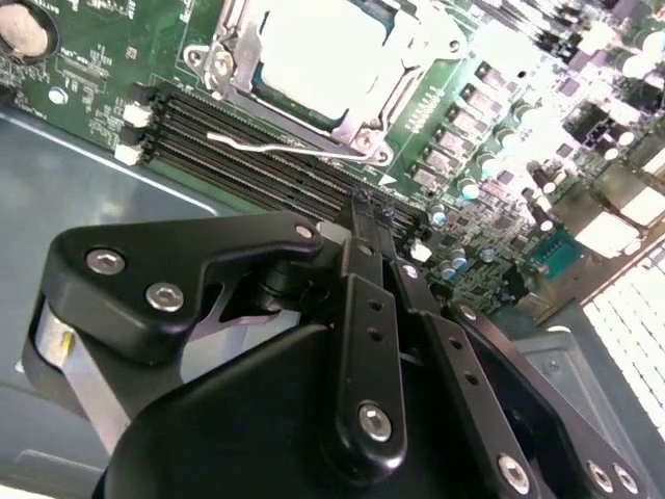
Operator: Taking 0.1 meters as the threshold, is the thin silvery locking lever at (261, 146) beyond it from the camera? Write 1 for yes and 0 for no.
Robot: 1
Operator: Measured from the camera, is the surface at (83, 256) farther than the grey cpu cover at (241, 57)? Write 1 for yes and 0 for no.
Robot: 0
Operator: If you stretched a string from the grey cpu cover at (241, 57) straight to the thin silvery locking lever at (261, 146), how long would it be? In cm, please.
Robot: It's about 4.1 centimeters.
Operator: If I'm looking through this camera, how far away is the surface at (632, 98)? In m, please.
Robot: The camera is 0.174 meters from the surface at (632, 98).
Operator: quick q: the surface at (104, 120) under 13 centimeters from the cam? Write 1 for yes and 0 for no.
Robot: 0
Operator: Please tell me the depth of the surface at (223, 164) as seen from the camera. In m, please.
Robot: It's 0.203 meters away.
